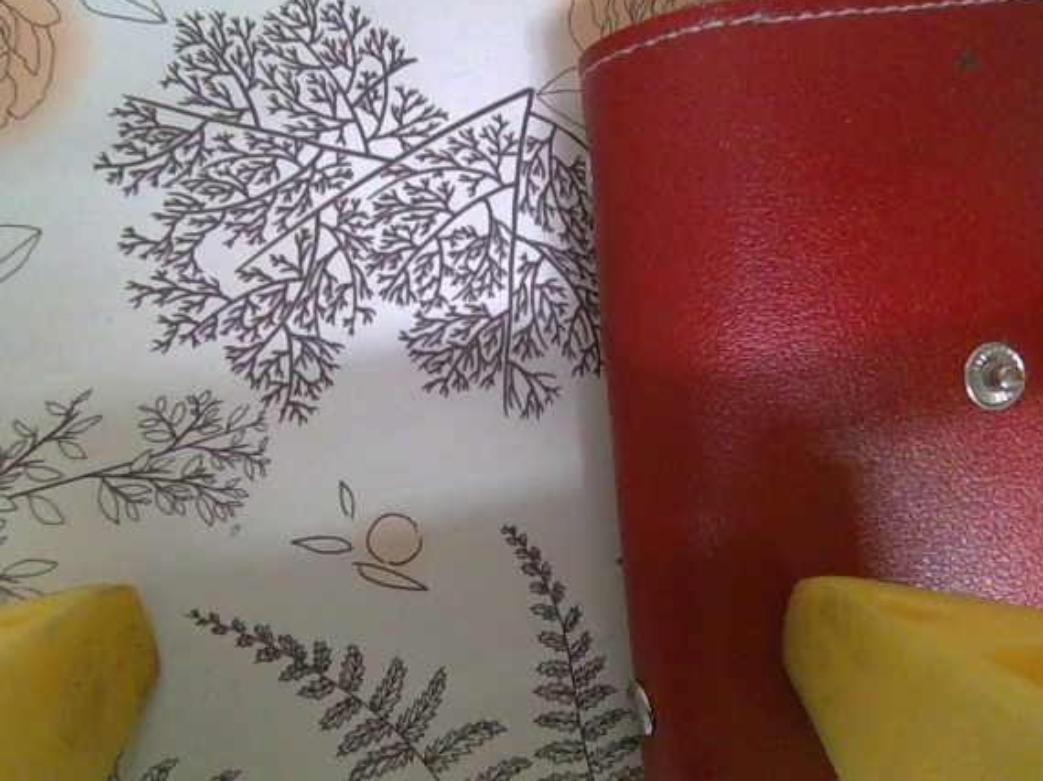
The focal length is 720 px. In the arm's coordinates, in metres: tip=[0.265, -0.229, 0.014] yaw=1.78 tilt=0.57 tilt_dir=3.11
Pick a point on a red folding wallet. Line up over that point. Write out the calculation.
Red folding wallet: at (824, 167)
Going straight down, the gripper lands at: (482, 594)
Error right in the image ≈ 0.039 m
Error up in the image ≈ 0.055 m
Image right, in the arm's axes = (cos(yaw), sin(yaw)) = (cos(1.78), sin(1.78)) = (-0.208, 0.978)
Image up, in the arm's axes = (-sin(yaw), cos(yaw)) = (-0.978, -0.208)
Move = error right * image right + error up * image up = 0.039 * (-0.208, 0.978) + 0.055 * (-0.978, -0.208) = (-0.062, 0.027) m
Goal = tip + move = (0.265, -0.229) + (-0.062, 0.027) = (0.203, -0.202) m
Distance to move = sqrt((-0.062)^2 + 0.027^2) = 0.068 m
Lined up before moving (within 0.02 m)? 0.068 >= 0.02, so no
